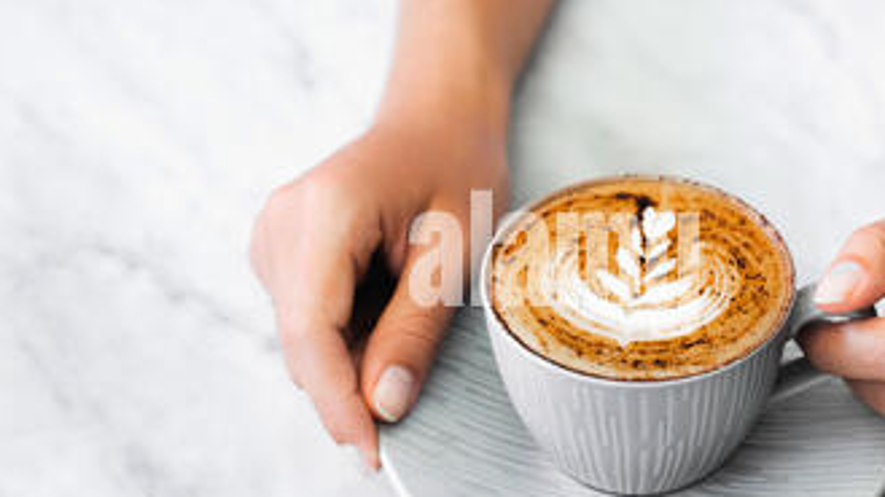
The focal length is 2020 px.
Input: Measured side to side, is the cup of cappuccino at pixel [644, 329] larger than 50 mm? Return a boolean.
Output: True
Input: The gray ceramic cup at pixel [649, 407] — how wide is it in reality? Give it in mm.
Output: 91
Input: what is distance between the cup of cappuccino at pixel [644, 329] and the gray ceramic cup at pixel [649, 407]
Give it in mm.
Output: 27
